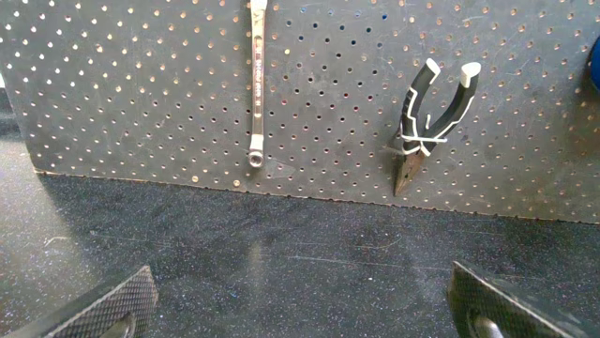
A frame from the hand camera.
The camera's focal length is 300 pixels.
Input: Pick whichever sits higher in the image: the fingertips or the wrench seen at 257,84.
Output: the wrench seen at 257,84
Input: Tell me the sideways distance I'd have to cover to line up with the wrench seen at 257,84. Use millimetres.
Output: 54 mm left
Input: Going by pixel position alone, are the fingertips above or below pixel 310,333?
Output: above
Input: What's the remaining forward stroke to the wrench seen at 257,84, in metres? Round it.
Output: 0.25 m
